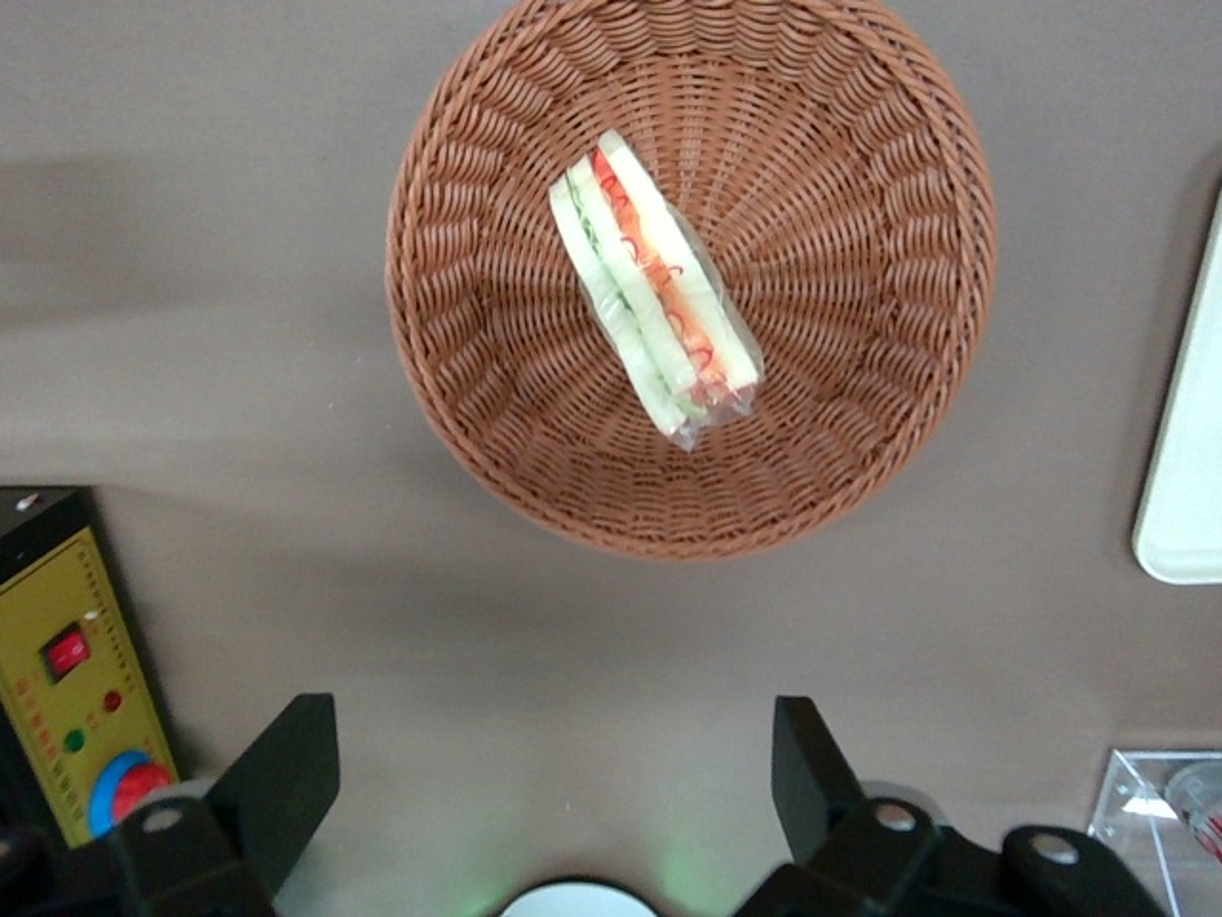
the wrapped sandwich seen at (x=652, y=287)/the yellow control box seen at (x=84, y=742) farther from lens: The yellow control box.
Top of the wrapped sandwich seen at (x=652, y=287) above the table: 13.3 cm.
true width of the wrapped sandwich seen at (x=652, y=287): 5.3 cm.
